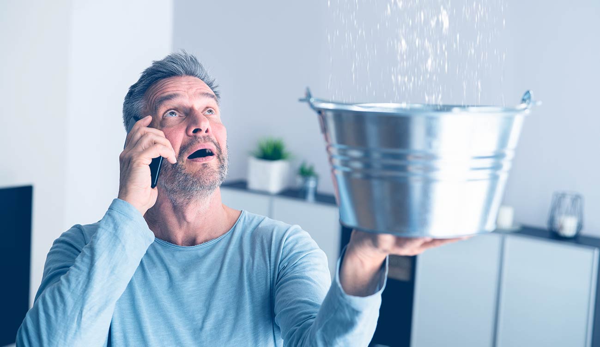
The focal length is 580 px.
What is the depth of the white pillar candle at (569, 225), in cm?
287.1
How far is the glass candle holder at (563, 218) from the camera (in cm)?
292.4
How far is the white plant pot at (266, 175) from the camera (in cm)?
372.5
